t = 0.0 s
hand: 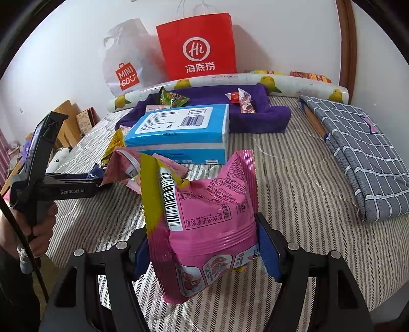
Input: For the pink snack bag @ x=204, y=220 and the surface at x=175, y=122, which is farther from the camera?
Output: the surface at x=175, y=122
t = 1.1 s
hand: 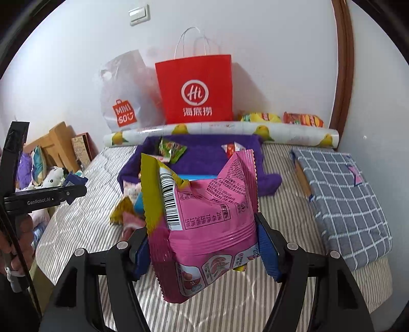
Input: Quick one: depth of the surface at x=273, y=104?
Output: 53.6 centimeters
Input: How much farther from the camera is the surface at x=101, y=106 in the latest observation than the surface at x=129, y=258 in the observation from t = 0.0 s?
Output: 39.5 centimeters
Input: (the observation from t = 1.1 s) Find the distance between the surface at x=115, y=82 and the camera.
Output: 37.6 centimeters
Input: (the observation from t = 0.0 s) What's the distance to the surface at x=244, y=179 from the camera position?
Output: 10.9 centimeters
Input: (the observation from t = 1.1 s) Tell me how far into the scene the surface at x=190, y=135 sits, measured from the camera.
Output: 47.2 centimeters
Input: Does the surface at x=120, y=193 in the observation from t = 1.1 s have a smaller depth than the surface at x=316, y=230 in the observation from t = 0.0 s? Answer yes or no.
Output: no
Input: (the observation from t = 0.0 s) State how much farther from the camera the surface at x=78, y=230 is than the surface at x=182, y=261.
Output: 9.4 centimeters
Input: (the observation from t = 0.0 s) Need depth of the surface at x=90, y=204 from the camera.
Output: 20.5 centimeters
